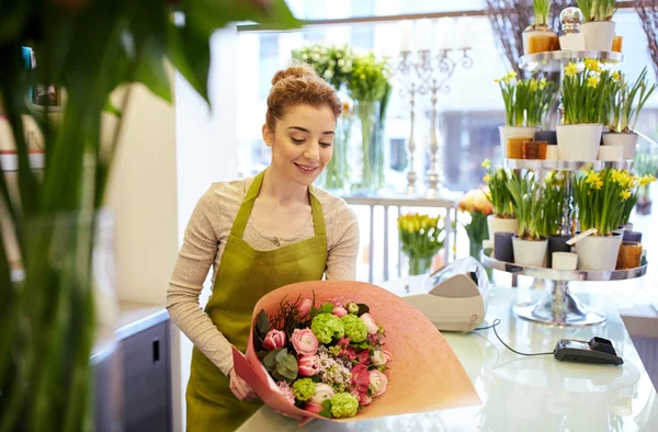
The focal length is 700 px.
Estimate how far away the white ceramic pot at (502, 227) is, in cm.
253.3
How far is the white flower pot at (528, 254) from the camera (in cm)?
237.7
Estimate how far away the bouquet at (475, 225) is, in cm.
322.5
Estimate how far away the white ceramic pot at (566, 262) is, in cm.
232.6
